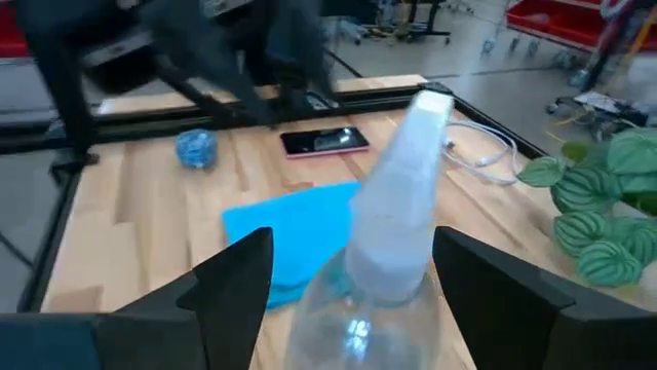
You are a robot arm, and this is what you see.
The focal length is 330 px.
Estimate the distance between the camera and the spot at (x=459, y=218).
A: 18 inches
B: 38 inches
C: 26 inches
A
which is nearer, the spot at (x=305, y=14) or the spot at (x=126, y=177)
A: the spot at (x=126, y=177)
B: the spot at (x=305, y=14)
B
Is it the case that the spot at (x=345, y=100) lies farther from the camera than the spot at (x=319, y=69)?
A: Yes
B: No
A
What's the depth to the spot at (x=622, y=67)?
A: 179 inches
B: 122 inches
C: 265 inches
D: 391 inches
B
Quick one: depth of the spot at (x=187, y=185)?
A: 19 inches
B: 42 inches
A
